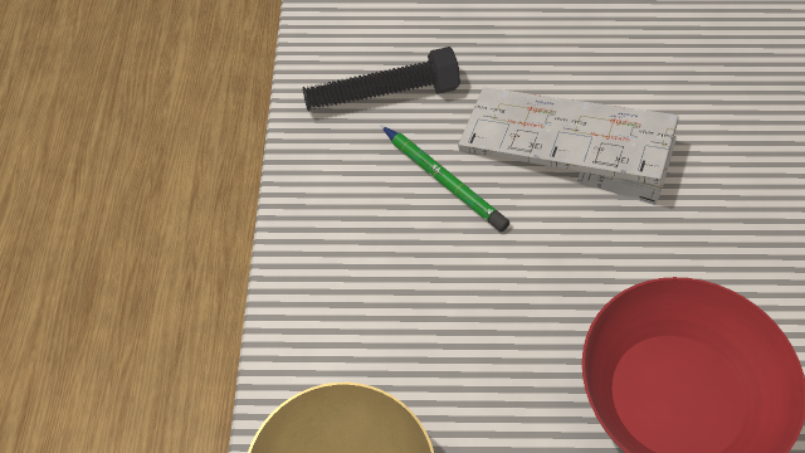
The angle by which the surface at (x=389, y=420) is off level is 57 deg.
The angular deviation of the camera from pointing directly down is 32 deg.
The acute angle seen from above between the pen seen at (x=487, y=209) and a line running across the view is 46 deg.
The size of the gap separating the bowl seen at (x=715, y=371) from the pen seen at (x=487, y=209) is 10.1cm.
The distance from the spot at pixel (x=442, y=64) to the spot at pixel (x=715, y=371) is 29.4cm.
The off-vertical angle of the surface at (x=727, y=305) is 28 deg.
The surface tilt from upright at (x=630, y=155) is 79 deg.
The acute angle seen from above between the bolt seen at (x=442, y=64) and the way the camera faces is 76 deg.
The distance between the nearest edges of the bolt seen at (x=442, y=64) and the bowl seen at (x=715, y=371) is 21.5cm.
